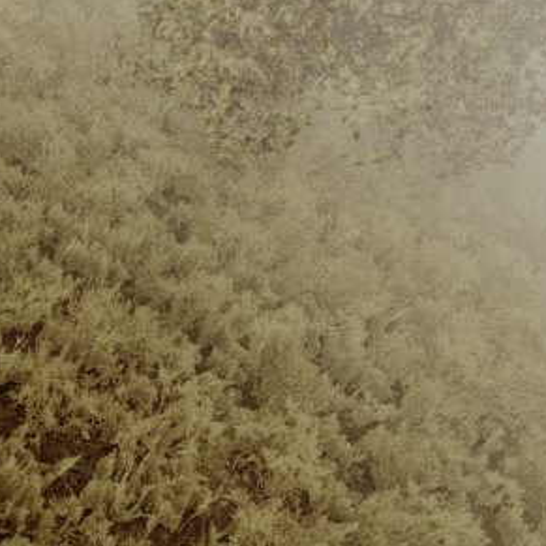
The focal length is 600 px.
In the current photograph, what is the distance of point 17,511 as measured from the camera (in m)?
3.30

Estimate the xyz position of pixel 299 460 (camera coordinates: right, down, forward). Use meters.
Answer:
(0.14, 1.32, 4.37)

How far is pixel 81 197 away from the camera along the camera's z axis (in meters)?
5.50

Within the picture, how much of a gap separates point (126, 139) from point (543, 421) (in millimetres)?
5325

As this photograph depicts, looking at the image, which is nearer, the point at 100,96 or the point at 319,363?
the point at 319,363

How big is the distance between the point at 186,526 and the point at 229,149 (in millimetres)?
4657

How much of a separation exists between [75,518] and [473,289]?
6263mm

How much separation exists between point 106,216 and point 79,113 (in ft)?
7.15

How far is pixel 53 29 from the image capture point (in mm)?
7792

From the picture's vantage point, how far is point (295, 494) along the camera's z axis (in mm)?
4796

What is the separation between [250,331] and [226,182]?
275 cm

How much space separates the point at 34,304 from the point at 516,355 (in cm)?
584

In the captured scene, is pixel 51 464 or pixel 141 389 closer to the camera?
pixel 51 464

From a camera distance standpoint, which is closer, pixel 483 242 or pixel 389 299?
pixel 389 299

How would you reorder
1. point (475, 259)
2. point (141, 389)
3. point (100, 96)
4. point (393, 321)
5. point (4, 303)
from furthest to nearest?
1. point (475, 259)
2. point (393, 321)
3. point (100, 96)
4. point (141, 389)
5. point (4, 303)

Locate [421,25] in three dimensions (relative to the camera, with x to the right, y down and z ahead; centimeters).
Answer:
(161, -285, 735)

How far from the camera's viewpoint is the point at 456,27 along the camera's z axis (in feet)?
27.7

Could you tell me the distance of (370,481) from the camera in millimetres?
5358

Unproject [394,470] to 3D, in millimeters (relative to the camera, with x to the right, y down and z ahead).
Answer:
(912, 1573, 5145)

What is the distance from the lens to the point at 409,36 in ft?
25.4

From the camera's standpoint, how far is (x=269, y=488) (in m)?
4.59

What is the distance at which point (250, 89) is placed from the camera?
7.64 m

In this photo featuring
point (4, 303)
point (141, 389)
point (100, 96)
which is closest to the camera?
point (4, 303)
